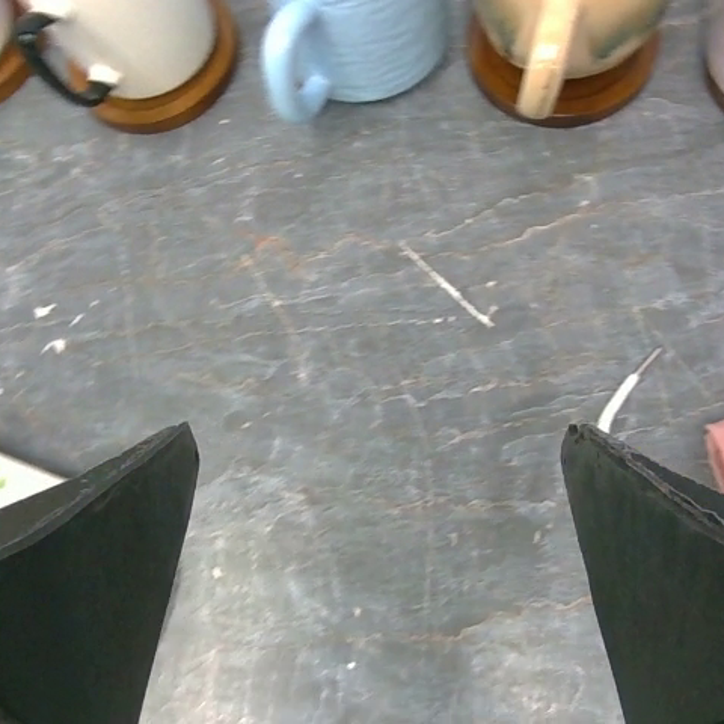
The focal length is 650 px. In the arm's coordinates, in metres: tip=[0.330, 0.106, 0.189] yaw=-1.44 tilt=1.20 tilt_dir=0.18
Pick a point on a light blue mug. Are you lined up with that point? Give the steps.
Light blue mug: at (353, 52)
Going straight down, the gripper lands at: (423, 509)
Offset right in the image ~ -0.030 m
Offset up in the image ~ 0.231 m
Image right, in the arm's axes = (cos(yaw), sin(yaw)) = (cos(-1.44), sin(-1.44)) = (0.130, -0.991)
Image up, in the arm's axes = (-sin(yaw), cos(yaw)) = (0.991, 0.130)
Move = offset right * image right + offset up * image up = -0.030 * (0.130, -0.991) + 0.231 * (0.991, 0.130) = (0.225, 0.060) m
Target = tip + move = (0.330, 0.106) + (0.225, 0.060) = (0.555, 0.166) m
Length of the move = sqrt(0.225**2 + 0.060**2) = 0.233 m
Lined up (within 0.02 m)? 0.233 >= 0.02, so no
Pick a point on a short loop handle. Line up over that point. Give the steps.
Short loop handle: at (296, 94)
Going straight down, the gripper lands at: (423, 509)
Offset right in the image ~ -0.059 m
Offset up in the image ~ 0.203 m
Image right, in the arm's axes = (cos(yaw), sin(yaw)) = (cos(-1.44), sin(-1.44)) = (0.130, -0.991)
Image up, in the arm's axes = (-sin(yaw), cos(yaw)) = (0.991, 0.130)
Move = offset right * image right + offset up * image up = -0.059 * (0.130, -0.991) + 0.203 * (0.991, 0.130) = (0.194, 0.085) m
Target = tip + move = (0.330, 0.106) + (0.194, 0.085) = (0.524, 0.191) m
Length of the move = sqrt(0.194**2 + 0.085**2) = 0.212 m
Already lined up (within 0.02 m)? 0.212 >= 0.02, so no
